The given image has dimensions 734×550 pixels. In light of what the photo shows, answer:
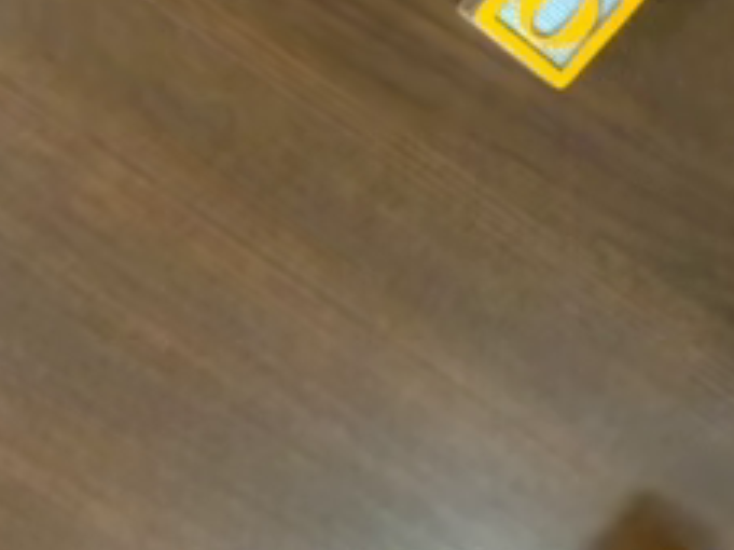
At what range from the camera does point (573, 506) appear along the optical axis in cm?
34.8

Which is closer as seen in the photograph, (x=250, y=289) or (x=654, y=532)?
(x=250, y=289)

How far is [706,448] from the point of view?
34.4cm

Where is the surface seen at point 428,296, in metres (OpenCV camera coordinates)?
(0.017, 0.006, 0.325)

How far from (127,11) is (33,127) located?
0.146 feet

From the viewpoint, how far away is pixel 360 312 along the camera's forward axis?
32.5cm

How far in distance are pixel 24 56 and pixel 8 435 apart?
12.4 centimetres

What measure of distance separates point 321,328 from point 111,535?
103 mm

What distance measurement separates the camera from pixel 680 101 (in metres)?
0.31

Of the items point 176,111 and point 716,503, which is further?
point 716,503

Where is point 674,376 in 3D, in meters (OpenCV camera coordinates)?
(0.089, 0.031, 0.336)

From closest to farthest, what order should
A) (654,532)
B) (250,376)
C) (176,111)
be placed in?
(176,111) < (250,376) < (654,532)

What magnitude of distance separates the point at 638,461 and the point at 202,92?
0.18 metres

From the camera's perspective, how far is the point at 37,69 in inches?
11.73

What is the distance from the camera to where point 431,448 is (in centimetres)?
34.0

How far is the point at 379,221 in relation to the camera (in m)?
0.32

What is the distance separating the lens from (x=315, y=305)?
1.063ft

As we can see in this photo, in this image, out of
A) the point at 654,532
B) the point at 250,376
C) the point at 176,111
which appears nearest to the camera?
the point at 176,111

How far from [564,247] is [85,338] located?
5.79 inches

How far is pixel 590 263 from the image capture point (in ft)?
1.06

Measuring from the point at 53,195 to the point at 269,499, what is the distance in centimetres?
12.1

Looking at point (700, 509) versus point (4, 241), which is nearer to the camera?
point (4, 241)

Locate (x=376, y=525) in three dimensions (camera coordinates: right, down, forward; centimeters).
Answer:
(0.2, 8.2, 34.8)
